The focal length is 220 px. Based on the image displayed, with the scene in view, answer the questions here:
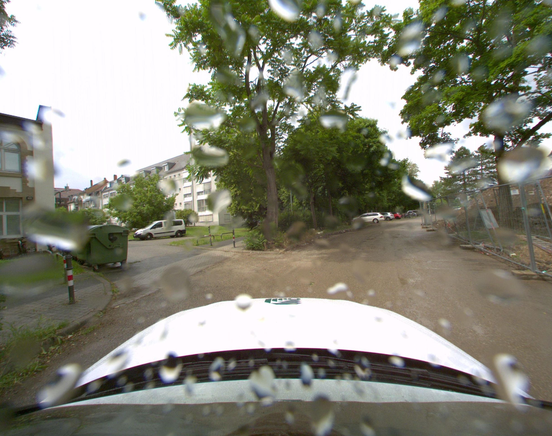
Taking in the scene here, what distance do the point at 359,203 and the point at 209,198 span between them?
87.7 ft

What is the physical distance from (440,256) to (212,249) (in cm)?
935

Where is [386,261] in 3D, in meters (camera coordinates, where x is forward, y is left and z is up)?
(6.66, -3.38, -1.31)

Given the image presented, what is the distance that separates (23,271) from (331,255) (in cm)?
985

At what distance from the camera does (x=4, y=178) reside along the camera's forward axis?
12.3 m

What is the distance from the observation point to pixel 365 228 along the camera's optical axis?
19.8 meters

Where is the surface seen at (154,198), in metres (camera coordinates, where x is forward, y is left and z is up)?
(29.43, 16.18, 2.54)

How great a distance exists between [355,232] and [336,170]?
550 cm

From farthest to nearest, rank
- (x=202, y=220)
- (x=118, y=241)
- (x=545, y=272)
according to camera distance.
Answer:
(x=202, y=220) > (x=118, y=241) > (x=545, y=272)

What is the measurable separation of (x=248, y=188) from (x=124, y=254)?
19.0 feet

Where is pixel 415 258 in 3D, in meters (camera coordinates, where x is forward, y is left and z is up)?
(6.74, -4.32, -1.25)

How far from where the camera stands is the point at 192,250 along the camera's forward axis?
430 inches

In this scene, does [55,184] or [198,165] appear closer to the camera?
[198,165]

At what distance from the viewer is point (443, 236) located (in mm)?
10652

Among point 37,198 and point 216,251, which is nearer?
point 216,251

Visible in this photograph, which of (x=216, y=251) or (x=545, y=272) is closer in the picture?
(x=545, y=272)

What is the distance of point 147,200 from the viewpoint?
28142 millimetres

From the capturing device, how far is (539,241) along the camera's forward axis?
6574 millimetres

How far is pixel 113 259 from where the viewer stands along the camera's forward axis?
7.07m

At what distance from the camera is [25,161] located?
12893 mm

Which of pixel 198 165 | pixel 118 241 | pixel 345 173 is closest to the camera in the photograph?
pixel 118 241

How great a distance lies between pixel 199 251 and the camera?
10.8 metres

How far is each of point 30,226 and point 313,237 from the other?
1655 centimetres
